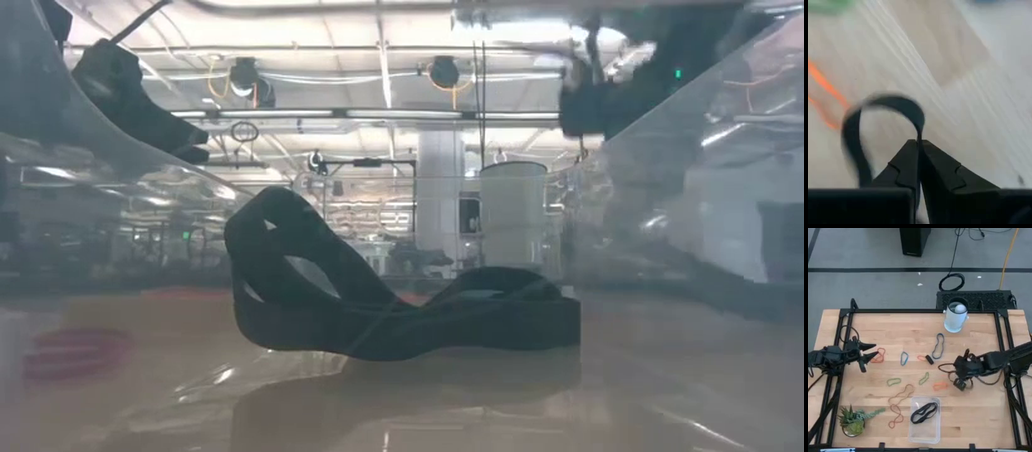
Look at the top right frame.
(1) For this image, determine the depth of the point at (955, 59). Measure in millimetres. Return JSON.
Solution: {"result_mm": 170}
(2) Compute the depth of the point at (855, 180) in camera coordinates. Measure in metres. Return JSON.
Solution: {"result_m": 0.162}
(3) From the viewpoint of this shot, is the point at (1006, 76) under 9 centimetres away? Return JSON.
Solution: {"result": false}
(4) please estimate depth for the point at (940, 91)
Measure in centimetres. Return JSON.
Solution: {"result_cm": 16.8}
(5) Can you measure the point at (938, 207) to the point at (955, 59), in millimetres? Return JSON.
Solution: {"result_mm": 127}
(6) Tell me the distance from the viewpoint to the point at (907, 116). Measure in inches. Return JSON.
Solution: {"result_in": 6.5}
